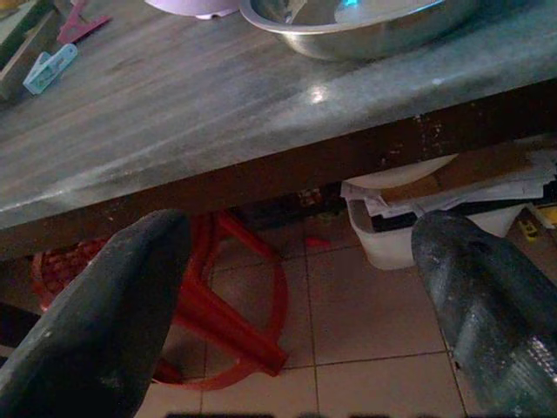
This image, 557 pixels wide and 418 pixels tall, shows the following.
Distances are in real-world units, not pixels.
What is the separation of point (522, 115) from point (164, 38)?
24.0cm

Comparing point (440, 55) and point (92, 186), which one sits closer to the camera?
point (440, 55)

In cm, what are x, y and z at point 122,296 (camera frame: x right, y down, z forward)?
(-2.9, 1.6, 6.3)

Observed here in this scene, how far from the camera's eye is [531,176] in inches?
23.25

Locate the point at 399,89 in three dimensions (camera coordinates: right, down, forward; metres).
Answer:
(0.051, -0.054, 0.156)

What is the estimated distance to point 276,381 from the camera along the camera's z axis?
0.782m

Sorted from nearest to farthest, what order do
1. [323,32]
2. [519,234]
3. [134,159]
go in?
[323,32] → [134,159] → [519,234]

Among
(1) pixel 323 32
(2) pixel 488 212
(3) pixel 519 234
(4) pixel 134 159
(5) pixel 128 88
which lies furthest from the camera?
(3) pixel 519 234

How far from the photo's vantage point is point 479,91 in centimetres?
15.5

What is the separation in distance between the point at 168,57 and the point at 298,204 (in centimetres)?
68.6

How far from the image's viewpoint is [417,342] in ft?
2.456

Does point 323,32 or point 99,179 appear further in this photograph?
point 99,179

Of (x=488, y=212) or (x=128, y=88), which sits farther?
(x=488, y=212)

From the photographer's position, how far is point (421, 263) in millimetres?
100

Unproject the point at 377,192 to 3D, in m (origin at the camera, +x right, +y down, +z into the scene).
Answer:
(0.173, -0.033, 0.658)

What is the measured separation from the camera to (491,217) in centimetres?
63.9

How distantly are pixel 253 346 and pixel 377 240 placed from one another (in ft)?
1.072

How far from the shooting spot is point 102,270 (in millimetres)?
66

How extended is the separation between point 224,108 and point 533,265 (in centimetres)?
15.5

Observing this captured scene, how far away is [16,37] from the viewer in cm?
34.0

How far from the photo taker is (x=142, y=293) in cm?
6.8

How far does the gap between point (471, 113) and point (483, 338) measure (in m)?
0.127

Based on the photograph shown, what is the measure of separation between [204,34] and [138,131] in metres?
0.093
